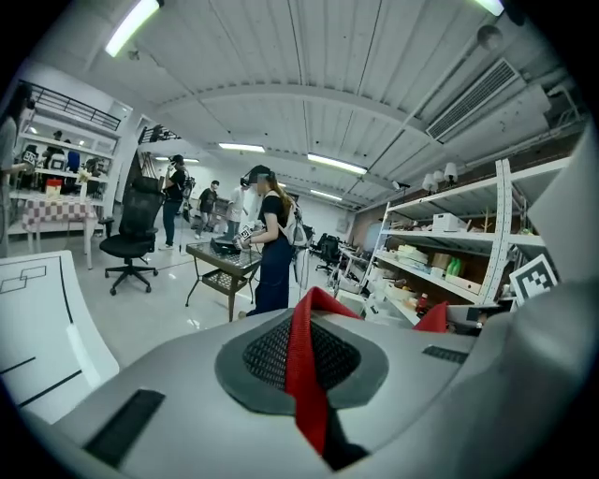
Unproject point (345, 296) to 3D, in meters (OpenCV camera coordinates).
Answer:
(0.766, 0.844, 1.982)

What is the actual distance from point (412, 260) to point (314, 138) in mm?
2682

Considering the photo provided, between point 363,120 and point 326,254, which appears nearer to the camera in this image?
point 363,120

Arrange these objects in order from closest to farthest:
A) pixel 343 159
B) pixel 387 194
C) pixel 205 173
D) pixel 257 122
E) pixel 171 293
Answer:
pixel 171 293 → pixel 257 122 → pixel 343 159 → pixel 387 194 → pixel 205 173

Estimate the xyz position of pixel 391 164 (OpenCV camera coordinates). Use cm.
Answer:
(192.3, -152.3, 228.8)

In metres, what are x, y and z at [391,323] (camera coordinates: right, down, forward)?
(1.033, 0.889, 1.208)

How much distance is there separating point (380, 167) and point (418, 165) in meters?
0.833

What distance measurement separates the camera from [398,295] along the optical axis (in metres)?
1.335

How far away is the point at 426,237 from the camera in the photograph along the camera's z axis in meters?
1.207

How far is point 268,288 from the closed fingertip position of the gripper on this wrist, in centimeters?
107.5

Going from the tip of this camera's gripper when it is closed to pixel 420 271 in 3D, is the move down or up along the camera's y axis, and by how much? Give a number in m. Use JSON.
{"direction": "down", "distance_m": 0.253}

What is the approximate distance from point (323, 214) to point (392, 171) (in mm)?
2906

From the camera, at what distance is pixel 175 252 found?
2.142 metres

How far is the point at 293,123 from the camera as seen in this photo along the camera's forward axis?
2.092 metres

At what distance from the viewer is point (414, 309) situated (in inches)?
45.53

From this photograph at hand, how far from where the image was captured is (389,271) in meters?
2.007

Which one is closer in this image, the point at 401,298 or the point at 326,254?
the point at 401,298

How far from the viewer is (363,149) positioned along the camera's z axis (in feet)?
7.285

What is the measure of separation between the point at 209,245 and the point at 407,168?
3513 millimetres

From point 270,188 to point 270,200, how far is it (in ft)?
0.467

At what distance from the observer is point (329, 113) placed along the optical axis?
5.405 feet

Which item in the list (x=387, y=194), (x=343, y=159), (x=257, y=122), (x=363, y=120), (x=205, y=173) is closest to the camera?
(x=363, y=120)

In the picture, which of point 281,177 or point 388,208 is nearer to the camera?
point 388,208

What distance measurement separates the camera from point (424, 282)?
1.534 m

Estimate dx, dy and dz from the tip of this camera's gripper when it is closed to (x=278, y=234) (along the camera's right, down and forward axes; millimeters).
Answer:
(-136, -100, 966)

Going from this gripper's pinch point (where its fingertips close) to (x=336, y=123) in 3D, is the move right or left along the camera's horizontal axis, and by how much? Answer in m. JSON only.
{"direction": "right", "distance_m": 0.653}

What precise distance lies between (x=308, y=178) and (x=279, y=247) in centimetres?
426.5
